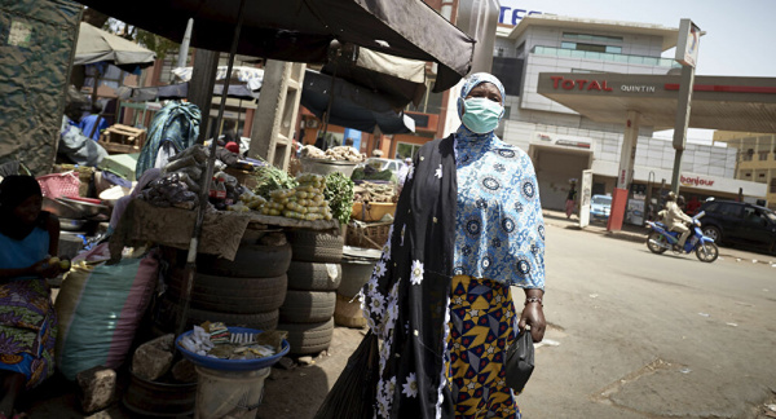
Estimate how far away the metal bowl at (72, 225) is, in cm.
574.6
